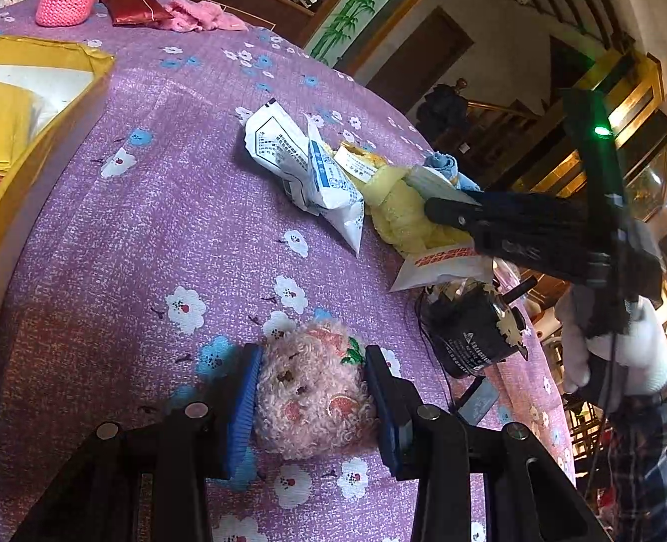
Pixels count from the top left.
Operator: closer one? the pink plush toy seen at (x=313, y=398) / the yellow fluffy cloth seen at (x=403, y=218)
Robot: The pink plush toy.
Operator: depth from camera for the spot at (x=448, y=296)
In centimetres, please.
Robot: Around 21.4cm.
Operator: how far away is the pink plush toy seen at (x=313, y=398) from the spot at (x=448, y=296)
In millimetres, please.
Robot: Around 149mm.
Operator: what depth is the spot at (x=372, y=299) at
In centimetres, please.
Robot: Around 19.4cm.
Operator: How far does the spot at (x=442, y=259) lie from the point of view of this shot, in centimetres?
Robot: Around 20.8cm.
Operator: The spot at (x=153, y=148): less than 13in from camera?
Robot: Yes.
